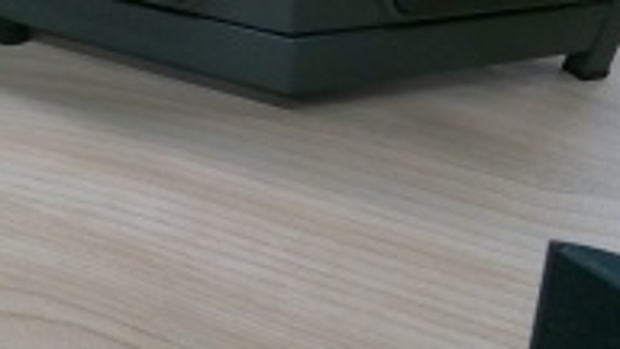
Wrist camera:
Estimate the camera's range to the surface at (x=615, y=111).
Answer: 0.303 m
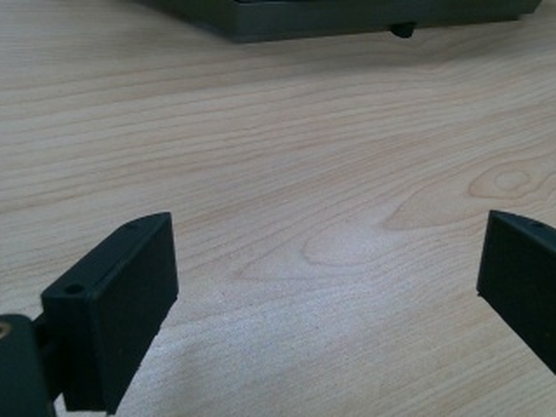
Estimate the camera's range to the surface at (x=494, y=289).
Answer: 0.089 m
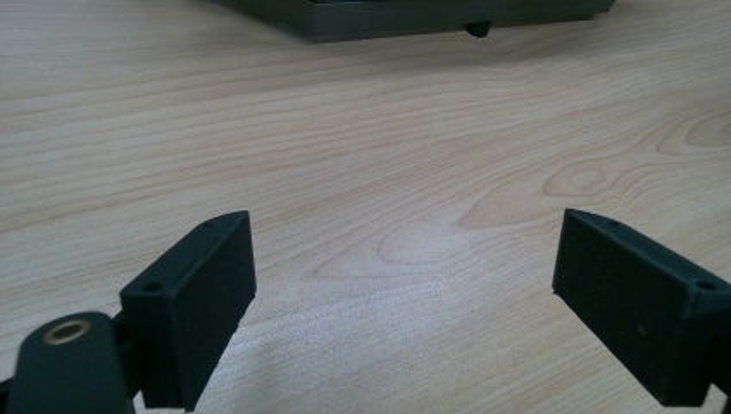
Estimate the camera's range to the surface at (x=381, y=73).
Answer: 0.314 m
